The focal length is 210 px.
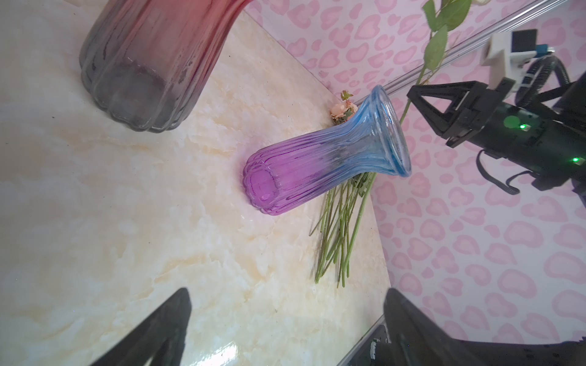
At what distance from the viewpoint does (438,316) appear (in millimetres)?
669

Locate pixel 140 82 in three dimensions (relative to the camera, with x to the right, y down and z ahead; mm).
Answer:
(-128, -84, 182)

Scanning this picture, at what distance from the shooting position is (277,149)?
29.3cm

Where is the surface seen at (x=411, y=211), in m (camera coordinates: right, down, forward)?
(0.465, 0.099, 0.751)

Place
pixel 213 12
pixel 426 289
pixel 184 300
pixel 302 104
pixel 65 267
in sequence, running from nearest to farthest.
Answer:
pixel 184 300
pixel 213 12
pixel 65 267
pixel 302 104
pixel 426 289

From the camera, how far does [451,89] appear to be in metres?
0.29

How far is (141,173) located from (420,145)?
0.85 m

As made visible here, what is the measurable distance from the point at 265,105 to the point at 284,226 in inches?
9.31

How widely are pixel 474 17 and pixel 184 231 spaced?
3.046ft

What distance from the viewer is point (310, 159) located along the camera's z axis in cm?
26.3

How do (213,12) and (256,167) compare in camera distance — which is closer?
(213,12)

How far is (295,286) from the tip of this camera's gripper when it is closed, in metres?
0.29

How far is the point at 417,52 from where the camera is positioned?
694 mm

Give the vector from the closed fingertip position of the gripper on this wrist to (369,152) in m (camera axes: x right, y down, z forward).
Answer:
(0.088, -0.080, 0.119)

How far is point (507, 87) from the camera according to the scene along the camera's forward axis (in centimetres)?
24.3

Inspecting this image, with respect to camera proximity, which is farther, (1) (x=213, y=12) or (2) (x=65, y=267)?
(2) (x=65, y=267)

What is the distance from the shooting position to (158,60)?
0.555ft

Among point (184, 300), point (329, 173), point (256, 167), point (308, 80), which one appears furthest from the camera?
point (308, 80)

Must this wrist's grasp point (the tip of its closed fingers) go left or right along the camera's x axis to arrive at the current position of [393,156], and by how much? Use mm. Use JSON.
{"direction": "right", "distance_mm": 106}

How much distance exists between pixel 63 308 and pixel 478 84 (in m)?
0.49

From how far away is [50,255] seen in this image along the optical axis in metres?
0.16

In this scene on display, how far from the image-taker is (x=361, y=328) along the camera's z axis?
19.29 inches

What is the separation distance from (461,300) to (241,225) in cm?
75.6

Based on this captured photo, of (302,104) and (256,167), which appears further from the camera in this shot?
(302,104)

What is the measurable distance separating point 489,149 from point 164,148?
430 millimetres

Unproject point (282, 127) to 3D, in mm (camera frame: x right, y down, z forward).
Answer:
(-6, -115, 458)

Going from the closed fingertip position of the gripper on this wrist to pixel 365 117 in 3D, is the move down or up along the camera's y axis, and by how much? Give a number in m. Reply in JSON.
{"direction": "up", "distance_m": 0.114}
